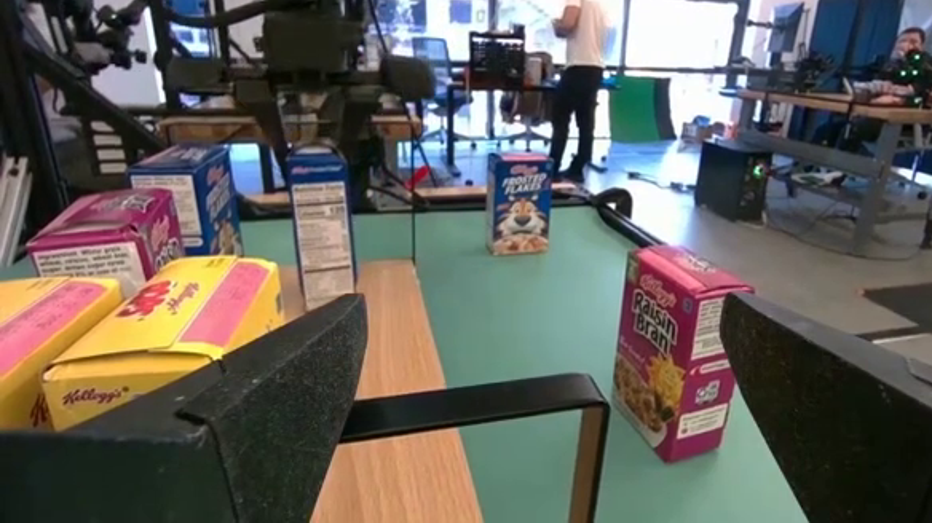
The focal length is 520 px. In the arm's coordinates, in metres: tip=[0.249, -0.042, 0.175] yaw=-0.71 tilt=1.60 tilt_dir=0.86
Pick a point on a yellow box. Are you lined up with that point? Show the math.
Yellow box: at (208, 306)
Where the gripper would land if lowered straight down: (551, 384)
Gap right in the image ≈ -0.100 m
Gap up in the image ≈ 0.042 m
Image right, in the arm's axes = (cos(yaw), sin(yaw)) = (cos(-0.71), sin(-0.71)) = (0.758, -0.652)
Image up, in the arm's axes = (-sin(yaw), cos(yaw)) = (0.652, 0.758)
Move = gap right × image right + gap up × image up = -0.100 × (0.758, -0.652) + 0.042 × (0.652, 0.758) = (-0.048, 0.097) m
New position = tip + move = (0.249, -0.042) + (-0.048, 0.097) = (0.201, 0.055) m
Distance to move = √((-0.048)² + 0.097²) = 0.108 m
Lined up (within 0.02 m)? 0.108 ≥ 0.02, so no
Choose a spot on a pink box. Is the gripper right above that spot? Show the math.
Pink box: at (672, 365)
Where the gripper would land if lowered straight down: (551, 384)
Gap right in the image ≈ 0.095 m
Gap up in the image ≈ 0.176 m
Image right, in the arm's axes = (cos(yaw), sin(yaw)) = (cos(-0.71), sin(-0.71)) = (0.758, -0.652)
Image up, in the arm's axes = (-sin(yaw), cos(yaw)) = (0.652, 0.758)
Move = gap right × image right + gap up × image up = 0.095 × (0.758, -0.652) + 0.176 × (0.652, 0.758) = (0.187, 0.071) m
New position = tip + move = (0.249, -0.042) + (0.187, 0.071) = (0.436, 0.029) m
Distance to move = √(0.187² + 0.071²) = 0.200 m
Lined up (within 0.02 m)? 0.200 ≥ 0.02, so no
